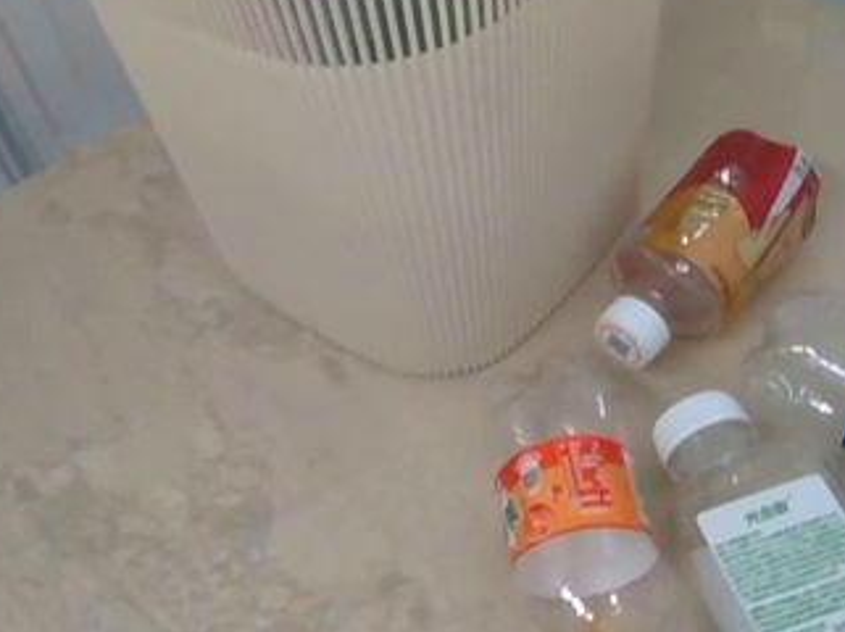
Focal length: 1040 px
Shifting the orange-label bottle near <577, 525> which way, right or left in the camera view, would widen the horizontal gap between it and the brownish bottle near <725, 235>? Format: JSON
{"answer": "left"}

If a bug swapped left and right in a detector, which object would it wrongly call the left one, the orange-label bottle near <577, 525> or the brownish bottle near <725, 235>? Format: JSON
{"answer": "the brownish bottle"}

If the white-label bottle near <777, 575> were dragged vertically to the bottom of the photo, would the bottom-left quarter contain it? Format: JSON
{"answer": "no"}

